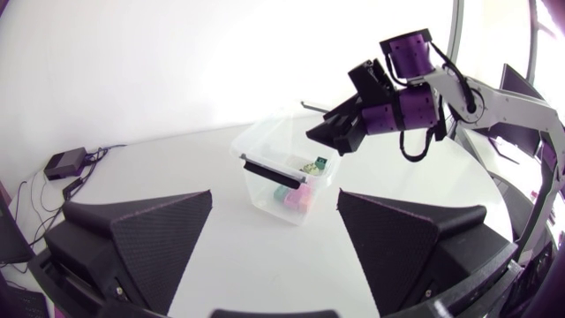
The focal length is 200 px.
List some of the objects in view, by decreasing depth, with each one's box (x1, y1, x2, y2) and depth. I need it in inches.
- green block: [315, 157, 328, 170], 21.9 in
- green block: [274, 186, 290, 202], 17.8 in
- clear plastic bin: [231, 107, 341, 224], 12.4 in

